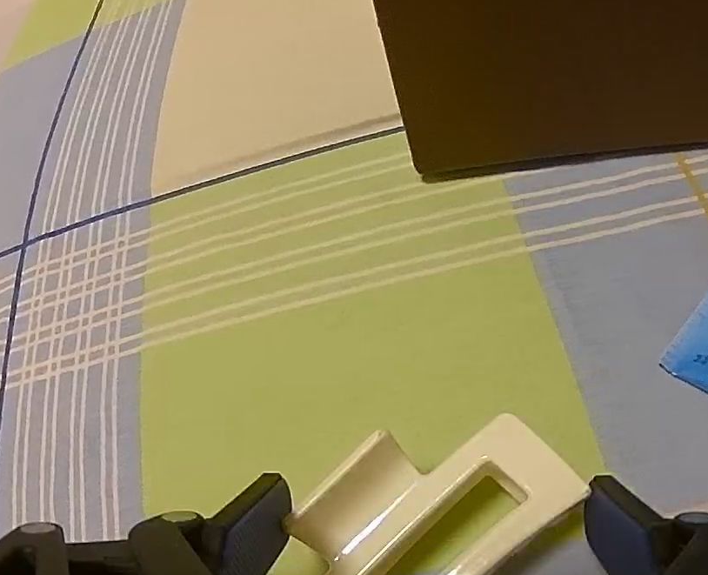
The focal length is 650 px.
Is the separation between point 199,91 and the camera under 10 cm? (Y/N) N
Of the two, point 224,560 and point 236,378, which is closest to the camera? point 224,560
Guess how far point 231,78 is from the lens. [cm] Leave out the unit. 31.0
distance camera point 564,296
[cm] Leave out the unit. 20.6
